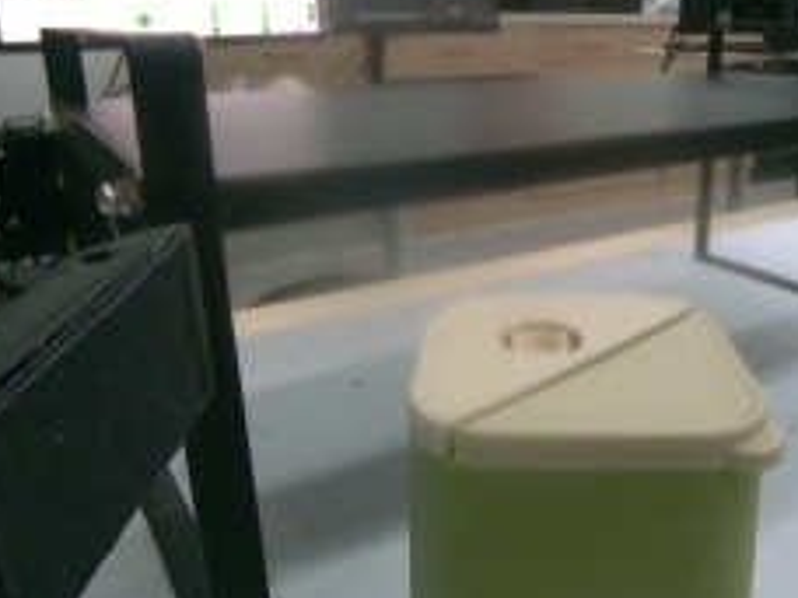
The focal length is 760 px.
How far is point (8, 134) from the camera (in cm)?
239.0
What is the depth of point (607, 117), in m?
0.292
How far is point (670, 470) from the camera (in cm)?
11.6
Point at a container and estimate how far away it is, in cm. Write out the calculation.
Position in the image: (589, 449)
Opposite edges: (411, 454), (778, 454)
Span in pixels = 778 − 411 = 367 px
Actual span ≈ 5.8 cm
Distance = focal length × actual span ÷ span in pixels = 760 × 5.8 ÷ 367 = 12.0 cm
